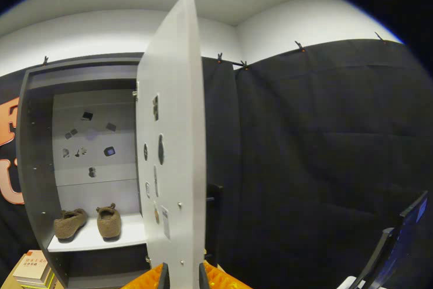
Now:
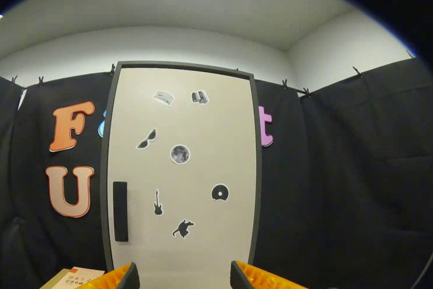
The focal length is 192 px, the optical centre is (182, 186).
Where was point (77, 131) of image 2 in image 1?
[14, 124]
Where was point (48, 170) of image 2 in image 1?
out of view
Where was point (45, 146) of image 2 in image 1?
out of view
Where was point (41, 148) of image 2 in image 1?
out of view
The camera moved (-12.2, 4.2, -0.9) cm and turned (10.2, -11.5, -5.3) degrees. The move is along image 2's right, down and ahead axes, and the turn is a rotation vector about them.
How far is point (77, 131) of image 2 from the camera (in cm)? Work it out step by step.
Same point in image 1: (14, 124)
Lens distortion: too large to triangulate
Depth ≈ 87.6 cm
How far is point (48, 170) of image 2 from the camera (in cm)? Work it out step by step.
Same point in image 1: out of view, so can't triangulate
Depth ≈ 86.9 cm
